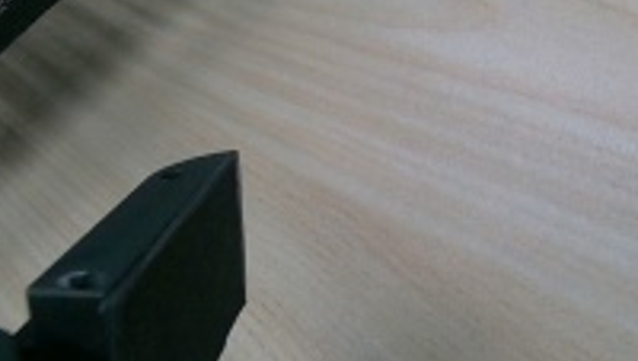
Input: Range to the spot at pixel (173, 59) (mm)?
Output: 190 mm
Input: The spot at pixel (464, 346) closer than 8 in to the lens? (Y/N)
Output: Y
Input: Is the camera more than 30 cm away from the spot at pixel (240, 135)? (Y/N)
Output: N
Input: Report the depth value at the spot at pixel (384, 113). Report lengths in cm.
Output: 14.9 cm
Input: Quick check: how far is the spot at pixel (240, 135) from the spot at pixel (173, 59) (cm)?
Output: 3.9 cm
